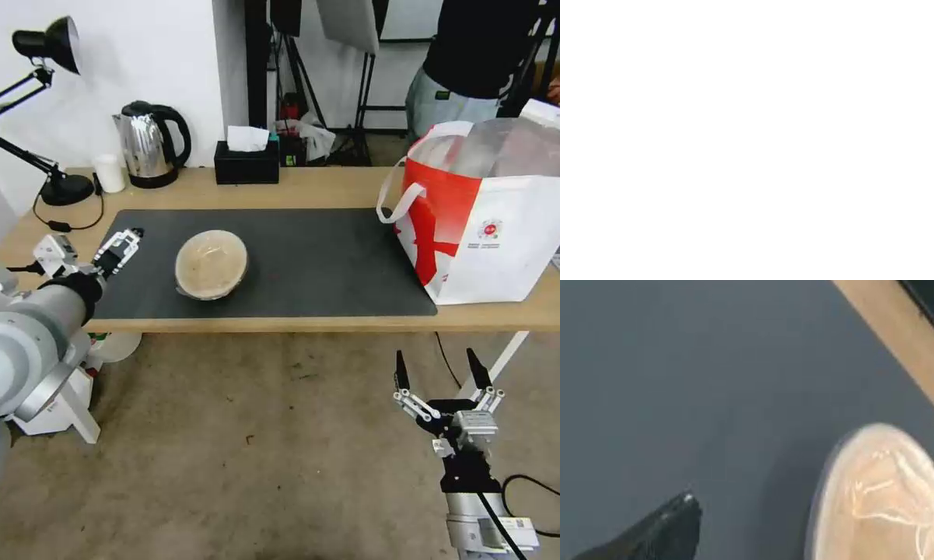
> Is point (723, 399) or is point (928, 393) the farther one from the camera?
Point (928, 393), by depth.
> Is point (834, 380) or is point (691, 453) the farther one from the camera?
Point (834, 380), by depth.
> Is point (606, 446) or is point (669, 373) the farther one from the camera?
Point (669, 373), by depth.
